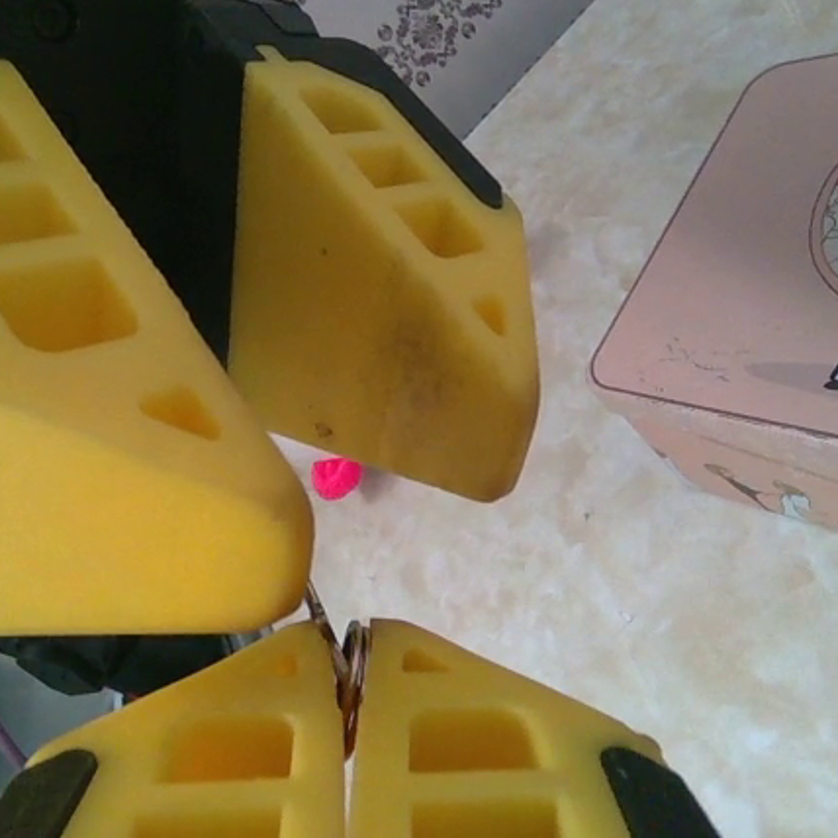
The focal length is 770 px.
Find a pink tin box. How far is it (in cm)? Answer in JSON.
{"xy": [780, 349], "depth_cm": 26.4}
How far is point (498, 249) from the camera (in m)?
0.10
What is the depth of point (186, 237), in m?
0.13
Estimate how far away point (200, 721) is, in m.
0.07
